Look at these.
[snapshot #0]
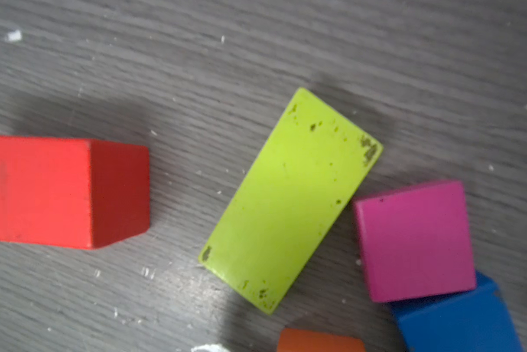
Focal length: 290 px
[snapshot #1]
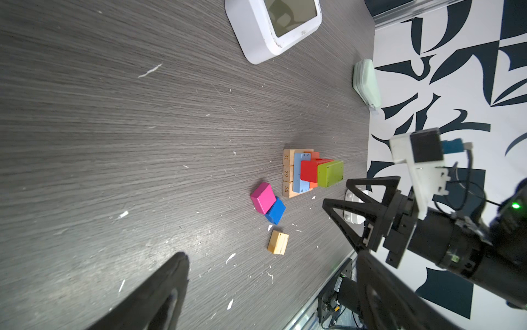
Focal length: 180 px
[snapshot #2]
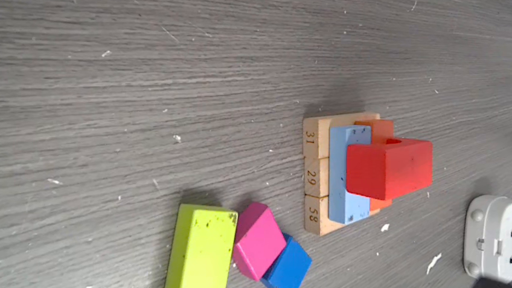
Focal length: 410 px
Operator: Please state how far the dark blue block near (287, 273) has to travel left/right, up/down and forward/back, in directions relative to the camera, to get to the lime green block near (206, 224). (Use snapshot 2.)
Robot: Left by 1.8 in, up by 1.5 in and back by 1.7 in.
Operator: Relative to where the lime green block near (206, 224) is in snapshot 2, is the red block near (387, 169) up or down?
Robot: Up.
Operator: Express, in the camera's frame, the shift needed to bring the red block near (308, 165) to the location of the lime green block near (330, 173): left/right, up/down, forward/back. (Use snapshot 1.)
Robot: Right by 1.2 in, down by 0.4 in and back by 0.6 in.
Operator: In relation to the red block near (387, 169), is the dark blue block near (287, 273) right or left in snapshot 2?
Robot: Left.
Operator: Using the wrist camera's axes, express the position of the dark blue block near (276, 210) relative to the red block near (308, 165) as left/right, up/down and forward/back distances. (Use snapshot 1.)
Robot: Left by 1.9 in, down by 2.5 in and back by 0.3 in.
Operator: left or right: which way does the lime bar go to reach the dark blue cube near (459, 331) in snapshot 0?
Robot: Right.
